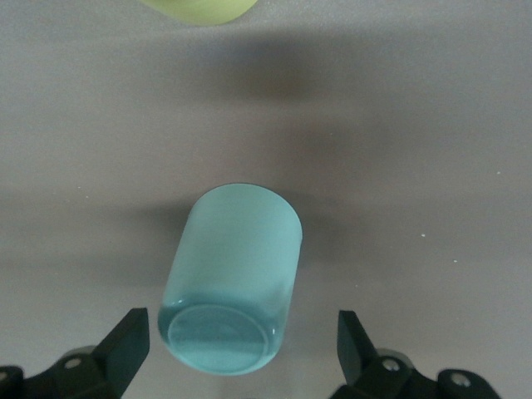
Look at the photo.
Measured from the camera, the yellow cup located at 204,12 is 4.9 inches away.
In the left-right direction, the yellow cup located at 204,12 is displaced from the claw by 0.6 inches to the left.
The side-to-side move that centers the gripper on the light blue cup located at 228,293 is 0.2 inches to the left.
To point right at the yellow cup located at 204,12, the image-frame shift for the gripper is up.
